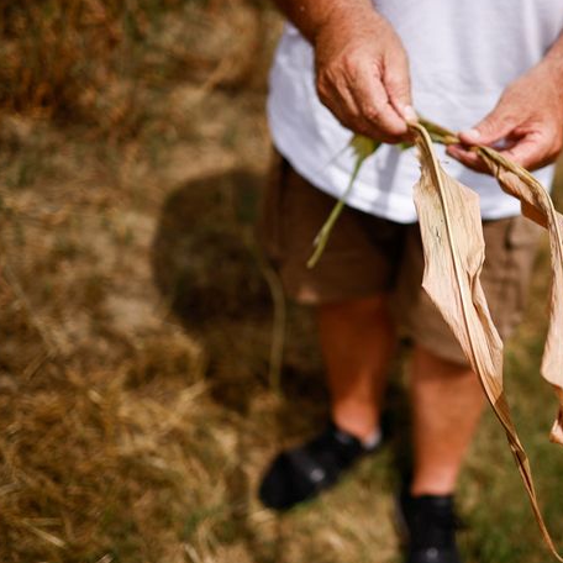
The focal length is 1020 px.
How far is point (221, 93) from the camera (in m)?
2.55
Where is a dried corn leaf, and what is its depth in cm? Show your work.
Position in the image: (466, 291)
Opposite edges: (414, 125), (558, 558)
Apparent size = √((558 - 414)² + (558 - 125)²) = 456 px
Actual size ≈ 57.1 cm
Depth = focal length × actual size / apparent size = 1020 × 57.1 / 456 = 127.7 cm
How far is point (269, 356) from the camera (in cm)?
215.9
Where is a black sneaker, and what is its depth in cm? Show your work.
Position in the image: (310, 468)
Opposite edges: (261, 498), (382, 436)
Apparent size = √((382 - 261)² + (498 - 436)²) = 136 px
Actual size ≈ 26.0 cm
Depth = focal length × actual size / apparent size = 1020 × 26.0 / 136 = 195.0 cm
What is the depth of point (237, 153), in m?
2.45
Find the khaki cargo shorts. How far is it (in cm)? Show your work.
Position in the image: (385, 261)
Opposite edges: (259, 226), (524, 298)
Apparent size = √((524 - 259)² + (298 - 226)²) = 275 px
Actual size ≈ 44.7 cm
Depth = focal length × actual size / apparent size = 1020 × 44.7 / 275 = 165.8 cm
